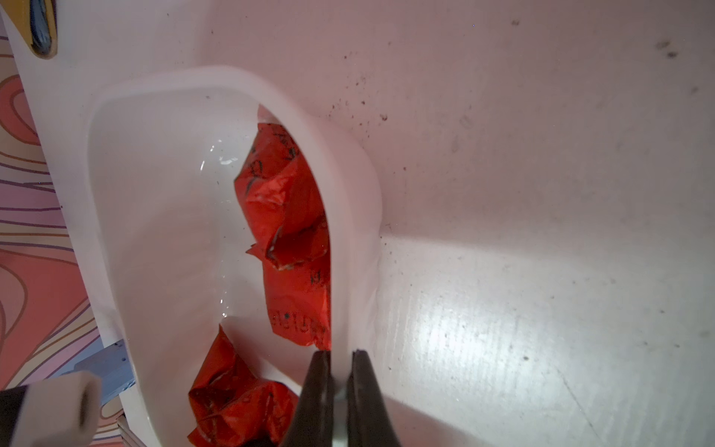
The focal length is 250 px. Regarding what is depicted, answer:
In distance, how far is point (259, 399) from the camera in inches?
6.96

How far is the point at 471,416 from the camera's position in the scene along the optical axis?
134 mm

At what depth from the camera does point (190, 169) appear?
181 mm

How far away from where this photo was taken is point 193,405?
18.9 centimetres

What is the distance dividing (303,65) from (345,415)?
0.149m

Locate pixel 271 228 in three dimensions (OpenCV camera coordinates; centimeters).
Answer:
(-3.4, 0.2, 11.0)

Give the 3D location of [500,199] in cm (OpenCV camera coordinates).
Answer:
(6.4, -1.0, 10.5)

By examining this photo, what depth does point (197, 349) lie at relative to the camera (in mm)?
218

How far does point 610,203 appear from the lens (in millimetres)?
90

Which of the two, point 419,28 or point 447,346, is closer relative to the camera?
point 419,28

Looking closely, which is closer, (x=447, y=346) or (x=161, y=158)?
(x=447, y=346)

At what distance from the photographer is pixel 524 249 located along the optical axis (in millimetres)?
106

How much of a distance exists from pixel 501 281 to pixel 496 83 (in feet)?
0.254

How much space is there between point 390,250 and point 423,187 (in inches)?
1.42

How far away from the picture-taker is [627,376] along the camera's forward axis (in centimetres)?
9.9

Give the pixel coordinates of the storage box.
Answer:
(348, 193)

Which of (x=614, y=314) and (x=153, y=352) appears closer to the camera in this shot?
(x=614, y=314)

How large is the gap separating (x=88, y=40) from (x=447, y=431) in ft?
1.376
